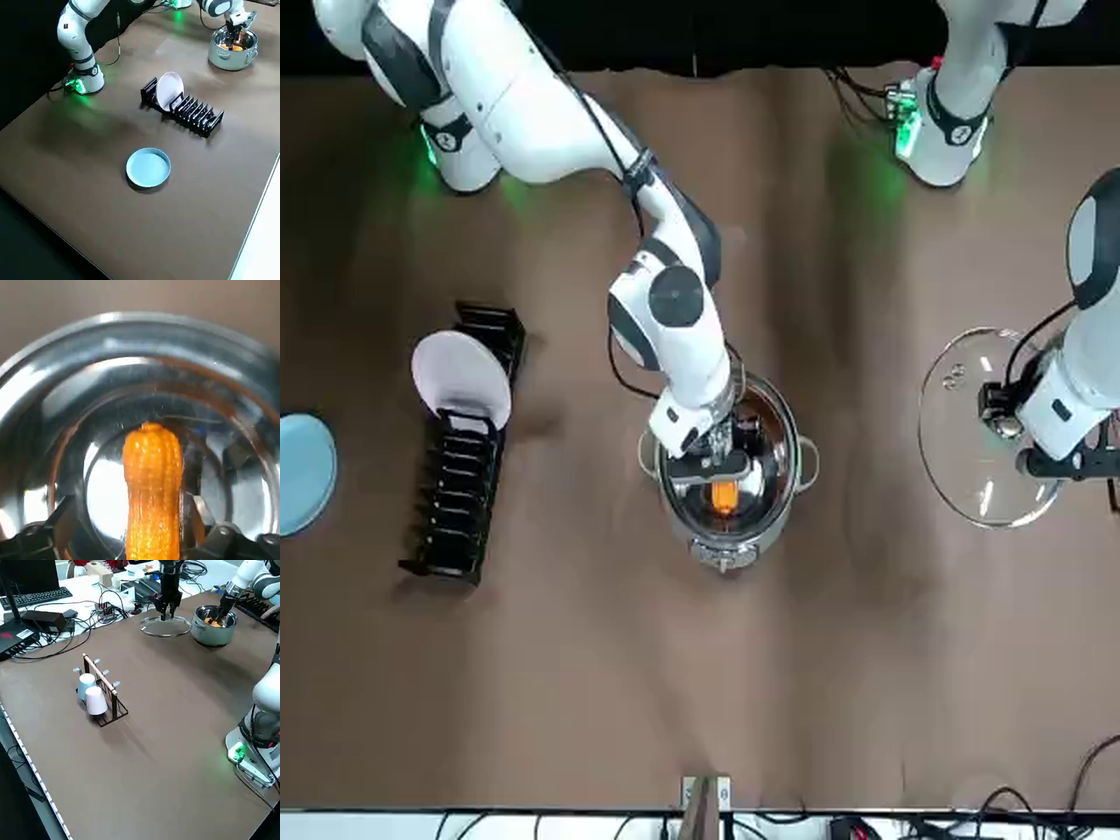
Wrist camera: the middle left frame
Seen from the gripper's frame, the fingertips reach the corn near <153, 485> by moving 0.012 m to the right, 0.022 m up and 0.026 m back.
